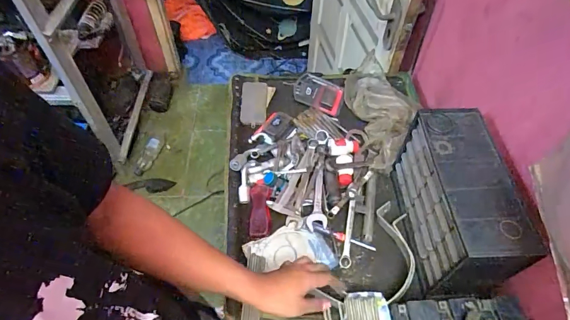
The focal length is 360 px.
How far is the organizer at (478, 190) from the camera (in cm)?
69.1
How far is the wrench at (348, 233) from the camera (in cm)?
76.4
